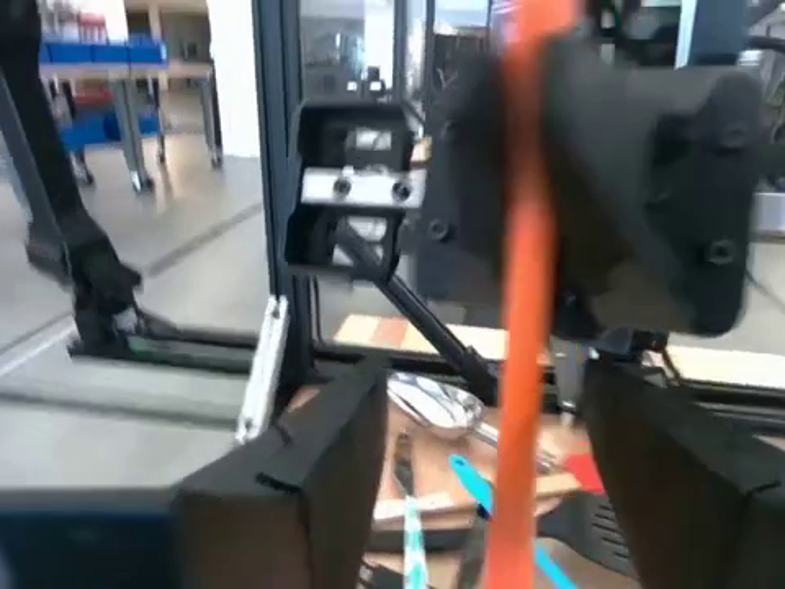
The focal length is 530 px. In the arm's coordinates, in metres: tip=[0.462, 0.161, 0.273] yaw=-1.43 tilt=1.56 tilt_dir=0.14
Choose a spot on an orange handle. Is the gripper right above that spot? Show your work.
Orange handle: at (525, 311)
Where the gripper would land: (493, 381)
Offset right in the image ~ 0.005 m
Offset up in the image ~ -0.004 m
Image right, in the arm's axes = (cos(yaw), sin(yaw)) = (cos(-1.43), sin(-1.43)) = (0.140, -0.990)
Image up, in the arm's axes = (-sin(yaw), cos(yaw)) = (0.990, 0.140)
Move = offset right * image right + offset up * image up = 0.005 * (0.140, -0.990) + (-0.004) * (0.990, 0.140) = (-0.003, -0.006) m
Target = tip + move = (0.462, 0.161) + (-0.003, -0.006) = (0.459, 0.155) m
Distance to move = sqrt((-0.003)**2 + (-0.006)**2) = 0.007 m
Lined up (within 0.02 m)? 0.007 < 0.02, so yes
